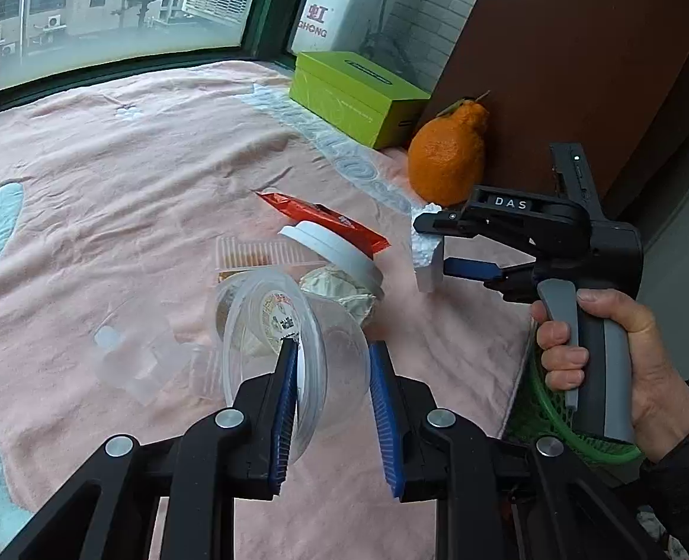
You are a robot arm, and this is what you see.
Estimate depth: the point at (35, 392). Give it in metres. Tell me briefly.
About 0.167 m.
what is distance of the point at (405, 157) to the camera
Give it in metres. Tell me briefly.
Its depth is about 0.536 m.
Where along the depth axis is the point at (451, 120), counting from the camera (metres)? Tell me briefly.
Somewhere near 0.428 m.
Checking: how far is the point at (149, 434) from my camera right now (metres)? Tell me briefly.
Close to 0.186 m.
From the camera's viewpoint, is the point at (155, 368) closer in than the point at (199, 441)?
nope
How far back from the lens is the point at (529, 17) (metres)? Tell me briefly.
Around 0.352 m.
